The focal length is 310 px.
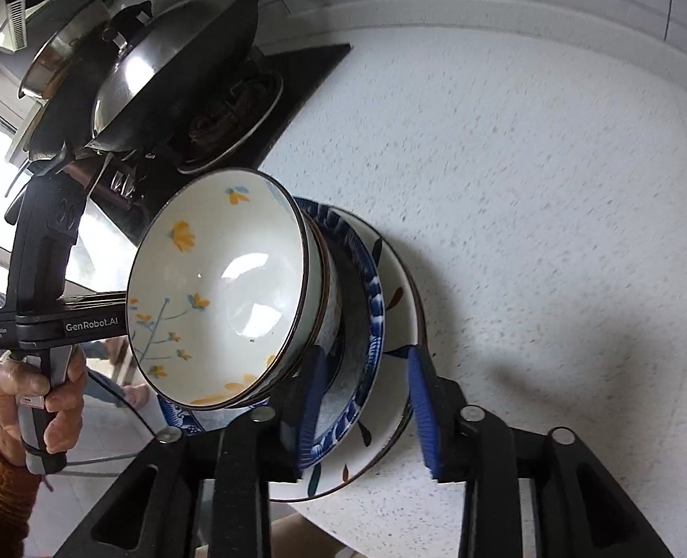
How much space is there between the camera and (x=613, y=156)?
18.1 centimetres

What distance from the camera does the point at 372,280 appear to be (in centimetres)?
14.8

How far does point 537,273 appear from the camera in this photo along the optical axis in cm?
18.7

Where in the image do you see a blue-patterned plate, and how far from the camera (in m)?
(375,309), 0.145 m

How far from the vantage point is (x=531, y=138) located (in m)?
0.219

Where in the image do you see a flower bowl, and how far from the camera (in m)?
[223,288], 0.177 m

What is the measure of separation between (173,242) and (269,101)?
11.44 inches

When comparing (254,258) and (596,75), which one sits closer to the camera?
(254,258)

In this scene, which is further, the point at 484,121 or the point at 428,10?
the point at 428,10

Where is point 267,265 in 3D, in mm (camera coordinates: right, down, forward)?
(-42, -7, 171)

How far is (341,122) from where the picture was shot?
309mm

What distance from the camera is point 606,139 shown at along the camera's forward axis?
0.615 ft

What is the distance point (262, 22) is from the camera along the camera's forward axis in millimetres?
412

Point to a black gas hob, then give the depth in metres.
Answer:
(238, 115), 0.370 metres

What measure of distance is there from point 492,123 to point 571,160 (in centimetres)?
8.1

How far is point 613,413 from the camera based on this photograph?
13.5cm

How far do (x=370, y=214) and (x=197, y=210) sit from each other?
5.54 inches

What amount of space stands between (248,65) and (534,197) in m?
0.383

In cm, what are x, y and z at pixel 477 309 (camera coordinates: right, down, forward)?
(9.0, 2.1, 19.8)

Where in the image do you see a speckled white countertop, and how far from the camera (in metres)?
[538,186], 0.205 metres
